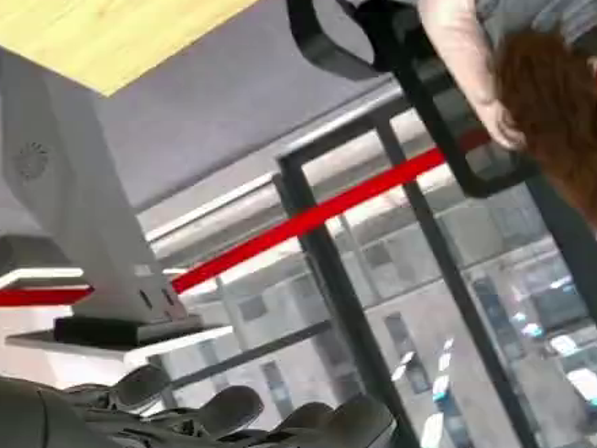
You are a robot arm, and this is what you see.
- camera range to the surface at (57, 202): 129.4 centimeters
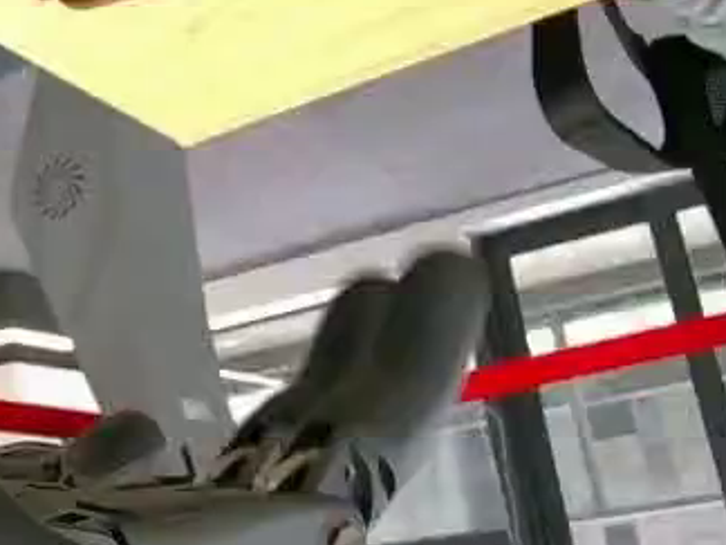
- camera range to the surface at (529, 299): 369.5 centimeters
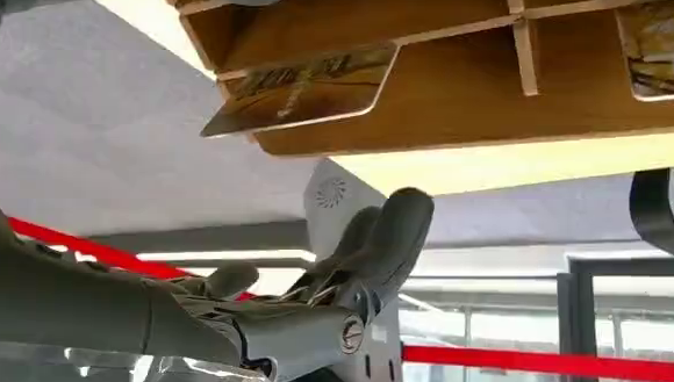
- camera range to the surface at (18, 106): 220.2 centimeters
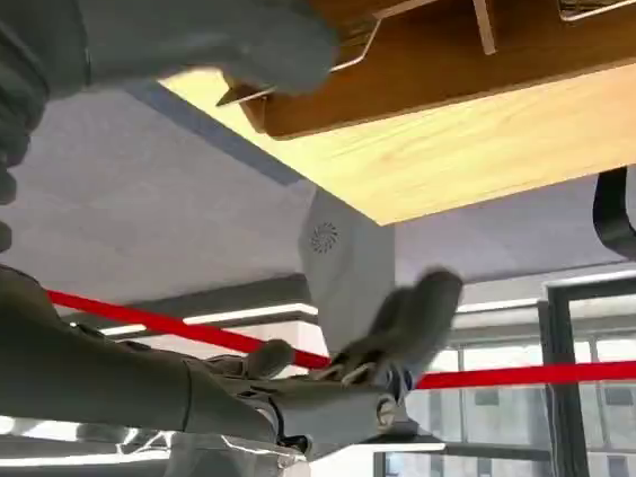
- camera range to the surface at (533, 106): 39.7 centimeters
